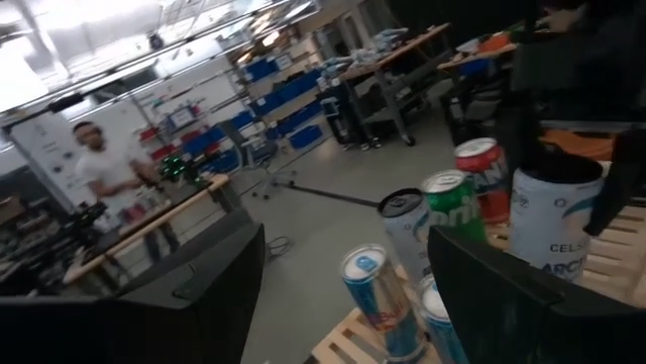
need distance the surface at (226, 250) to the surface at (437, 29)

4.32 m

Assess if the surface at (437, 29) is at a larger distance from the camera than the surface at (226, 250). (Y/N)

Y

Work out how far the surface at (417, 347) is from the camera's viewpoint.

0.36 m

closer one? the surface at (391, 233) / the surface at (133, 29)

the surface at (391, 233)

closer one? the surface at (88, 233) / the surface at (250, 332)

the surface at (250, 332)

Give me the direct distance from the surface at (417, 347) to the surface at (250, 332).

2.11 m

